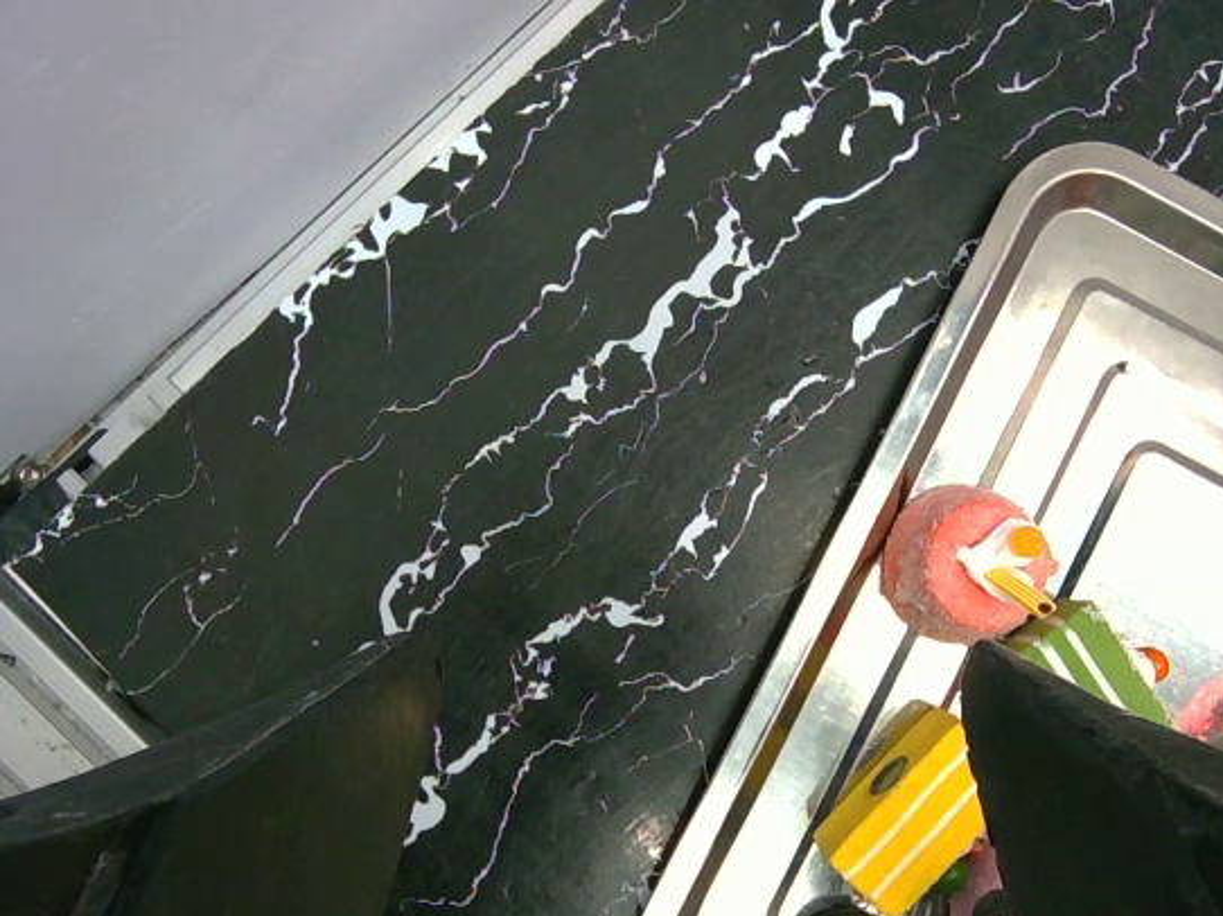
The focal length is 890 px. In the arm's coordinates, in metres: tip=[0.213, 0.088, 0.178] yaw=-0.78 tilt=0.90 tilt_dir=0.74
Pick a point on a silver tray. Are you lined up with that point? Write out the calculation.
Silver tray: pixel (1145, 366)
Spot straight below the gripper: (672, 615)
Error right in the picture ≈ 0.172 m
Error up in the picture ≈ 0.091 m
Picture right, in the arm's axes = (cos(yaw), sin(yaw)) = (cos(-0.78), sin(-0.78)) = (0.711, -0.703)
Picture up, in the arm's axes = (-sin(yaw), cos(yaw)) = (0.703, 0.711)
Move = error right × picture right + error up × picture up = 0.172 × (0.711, -0.703) + 0.091 × (0.703, 0.711) = (0.186, -0.056) m
Target = tip + move = (0.213, 0.088) + (0.186, -0.056) = (0.399, 0.032) m
Length of the move = √(0.186² + (-0.056)²) = 0.194 m
Lined up (within 0.02 m)? 0.194 ≥ 0.02, so no
